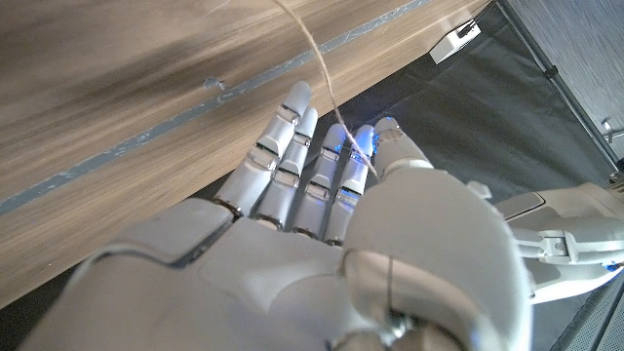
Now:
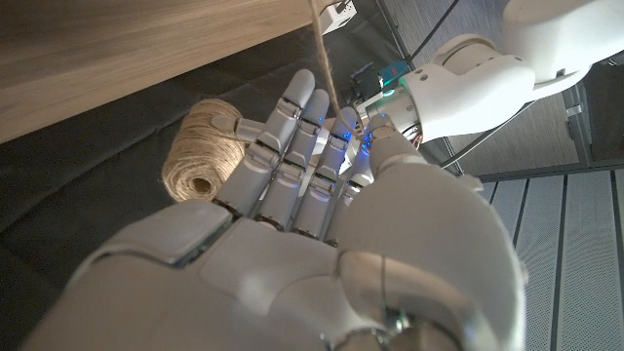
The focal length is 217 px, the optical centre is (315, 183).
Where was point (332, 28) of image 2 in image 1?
[450, 54]
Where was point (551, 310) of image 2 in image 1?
out of view
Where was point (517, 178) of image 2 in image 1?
out of view
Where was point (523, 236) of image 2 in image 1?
out of view
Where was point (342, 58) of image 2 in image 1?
[461, 84]
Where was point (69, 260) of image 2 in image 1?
hidden
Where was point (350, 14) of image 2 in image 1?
[473, 35]
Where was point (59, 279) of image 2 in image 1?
hidden
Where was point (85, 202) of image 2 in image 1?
hidden
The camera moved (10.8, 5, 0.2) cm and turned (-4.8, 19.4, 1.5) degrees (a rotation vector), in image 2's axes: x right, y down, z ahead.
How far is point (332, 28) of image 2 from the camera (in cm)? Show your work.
Match in image 1: (450, 54)
Lens distortion: small, but non-square pixels can throw off triangulation
Depth: about 75.9 cm
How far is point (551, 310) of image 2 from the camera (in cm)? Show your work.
Match in image 1: out of view, so can't triangulate
Depth: about 104.3 cm
